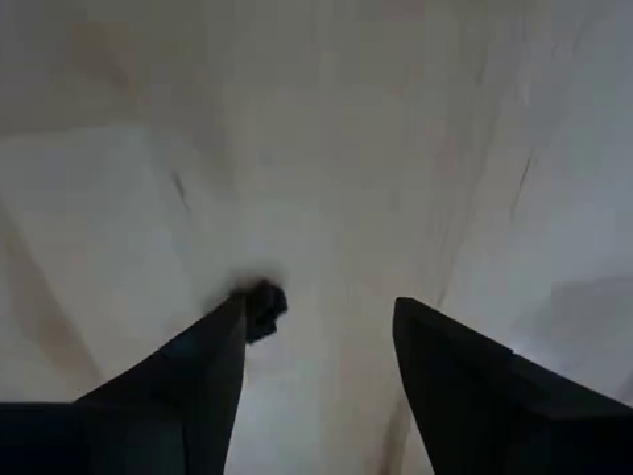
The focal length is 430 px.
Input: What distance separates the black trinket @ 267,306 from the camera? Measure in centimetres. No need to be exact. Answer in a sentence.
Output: From the lens, the black trinket @ 267,306 is about 15cm away.
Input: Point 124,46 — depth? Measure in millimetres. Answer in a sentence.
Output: From the viewpoint of this photo, point 124,46 is 88mm away.
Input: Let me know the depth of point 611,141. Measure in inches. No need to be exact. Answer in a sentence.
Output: Point 611,141 has a depth from the camera of 5in.
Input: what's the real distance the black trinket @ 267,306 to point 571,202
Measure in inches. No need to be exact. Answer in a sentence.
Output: As the crow flies, the black trinket @ 267,306 to point 571,202 is 4in.
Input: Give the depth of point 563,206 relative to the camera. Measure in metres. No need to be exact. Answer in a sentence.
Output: The estimated depth of point 563,206 from the camera is 0.15m.
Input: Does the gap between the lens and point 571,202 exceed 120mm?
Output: Yes.
